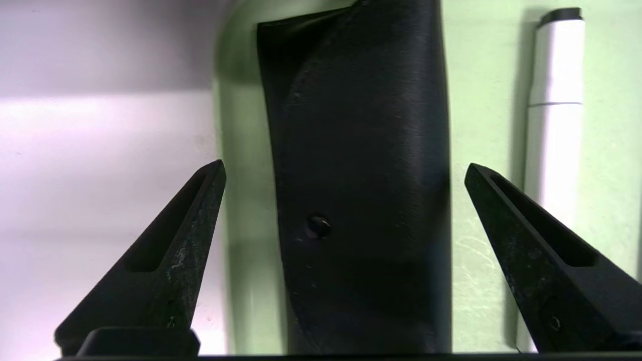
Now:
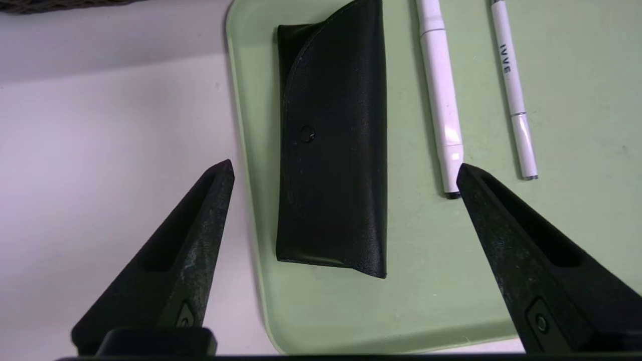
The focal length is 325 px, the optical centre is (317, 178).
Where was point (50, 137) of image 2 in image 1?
out of view
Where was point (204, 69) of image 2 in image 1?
[180, 113]
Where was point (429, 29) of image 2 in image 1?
[550, 101]
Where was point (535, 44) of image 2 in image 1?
out of view
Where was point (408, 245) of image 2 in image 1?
out of view
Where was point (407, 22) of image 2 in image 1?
[511, 73]
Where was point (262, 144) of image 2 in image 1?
[257, 239]
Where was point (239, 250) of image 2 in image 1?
out of view
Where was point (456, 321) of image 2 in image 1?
out of view
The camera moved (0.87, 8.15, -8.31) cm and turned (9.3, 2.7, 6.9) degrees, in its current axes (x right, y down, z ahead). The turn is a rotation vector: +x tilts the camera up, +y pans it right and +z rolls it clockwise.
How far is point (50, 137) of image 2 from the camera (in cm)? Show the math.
Match in image 1: out of view, so can't triangulate
Depth ≈ 23.1 cm
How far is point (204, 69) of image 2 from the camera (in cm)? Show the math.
Match in image 1: (180, 113)
Lens distortion: small
Corrected for the turn = (180, 113) rotated by (-9.3, -2.7, -6.9) degrees = (160, 184)
Parallax in y = 184 - 69 = 115 px
Pixels from centre = 184 - 178 = 6 px
Depth = (focal length · move down - pixels from centre · move ahead) / parallax = (325 · 8.15 - 6 · (-8.31)) / 115 = (2648.75 - (-49.86)) / 115 = 2698.61 / 115 = 23.5 cm
